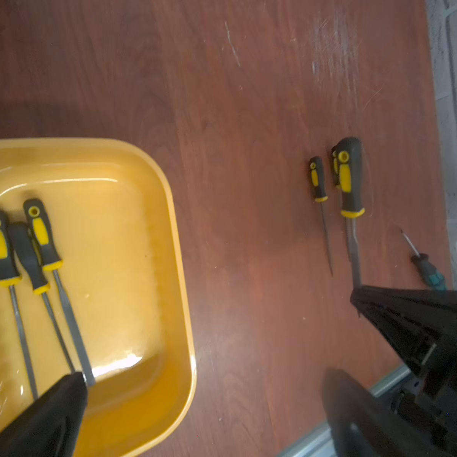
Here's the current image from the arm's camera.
Q: How much does the wrist need to advance for the fingertips to be even with the yellow tray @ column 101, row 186 (cm)? Tell me briefly.
A: 19.4 cm more.
Q: Lateral offset, tool tip to the yellow tray (cm)? Tell me briefly.
A: Maybe 10.9 cm to the left.
